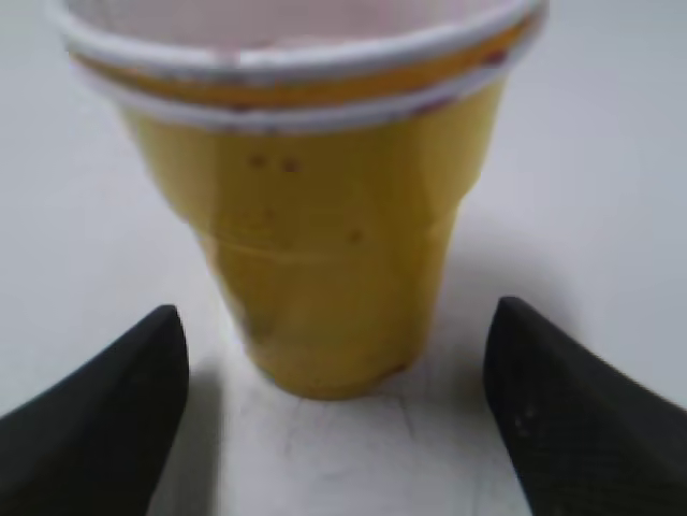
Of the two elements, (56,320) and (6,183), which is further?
(6,183)

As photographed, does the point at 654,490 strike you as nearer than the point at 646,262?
Yes

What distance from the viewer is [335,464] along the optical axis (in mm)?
109

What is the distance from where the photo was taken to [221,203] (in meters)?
0.072

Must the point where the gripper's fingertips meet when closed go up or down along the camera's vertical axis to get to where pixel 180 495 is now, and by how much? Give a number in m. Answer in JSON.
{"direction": "down", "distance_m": 0.026}

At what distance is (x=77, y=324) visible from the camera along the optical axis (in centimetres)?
13.6

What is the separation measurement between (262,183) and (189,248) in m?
0.094

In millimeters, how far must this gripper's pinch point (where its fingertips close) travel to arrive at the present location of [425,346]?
21

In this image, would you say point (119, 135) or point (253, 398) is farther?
point (119, 135)

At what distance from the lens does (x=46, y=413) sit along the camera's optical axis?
0.251 ft

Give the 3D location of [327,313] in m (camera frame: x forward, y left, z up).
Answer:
(0.091, 0.003, -0.013)

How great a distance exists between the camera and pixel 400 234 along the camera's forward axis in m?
0.081

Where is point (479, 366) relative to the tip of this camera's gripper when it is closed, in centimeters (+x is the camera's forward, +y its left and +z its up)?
(0.2, -3.2, -0.4)

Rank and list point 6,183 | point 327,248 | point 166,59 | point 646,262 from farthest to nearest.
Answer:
point 6,183 → point 646,262 → point 327,248 → point 166,59

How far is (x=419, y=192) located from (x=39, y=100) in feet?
0.651

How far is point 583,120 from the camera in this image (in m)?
0.189

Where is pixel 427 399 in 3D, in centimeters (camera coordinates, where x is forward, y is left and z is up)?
(11.8, -1.8, -3.6)

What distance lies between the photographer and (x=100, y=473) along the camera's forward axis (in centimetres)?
7.9

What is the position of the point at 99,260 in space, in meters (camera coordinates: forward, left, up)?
(0.151, 0.070, -0.006)

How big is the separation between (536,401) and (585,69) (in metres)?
0.162

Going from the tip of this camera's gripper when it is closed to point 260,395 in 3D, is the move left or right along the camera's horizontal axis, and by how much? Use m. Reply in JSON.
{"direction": "left", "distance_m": 0.018}

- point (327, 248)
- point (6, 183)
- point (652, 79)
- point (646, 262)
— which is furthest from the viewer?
point (652, 79)

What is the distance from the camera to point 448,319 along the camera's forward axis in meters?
0.133

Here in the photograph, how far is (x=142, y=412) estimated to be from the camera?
0.095 meters

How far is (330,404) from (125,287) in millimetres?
67

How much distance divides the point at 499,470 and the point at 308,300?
0.182 ft

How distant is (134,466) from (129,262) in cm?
7.1
